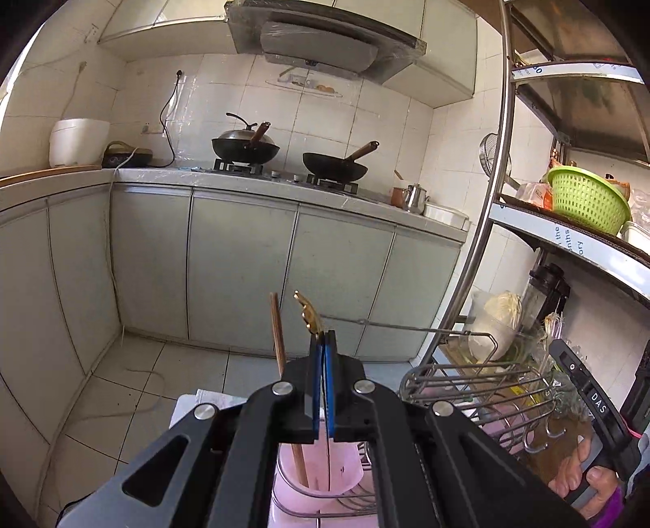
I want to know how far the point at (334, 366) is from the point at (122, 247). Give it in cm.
~107.9 cm
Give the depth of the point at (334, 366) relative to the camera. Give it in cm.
~9.6 cm
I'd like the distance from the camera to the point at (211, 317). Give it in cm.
~97.7 cm
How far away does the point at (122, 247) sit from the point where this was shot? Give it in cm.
~77.7 cm
